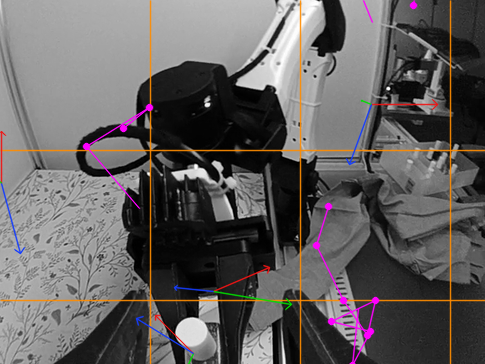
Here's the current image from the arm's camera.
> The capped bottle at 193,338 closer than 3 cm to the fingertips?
No
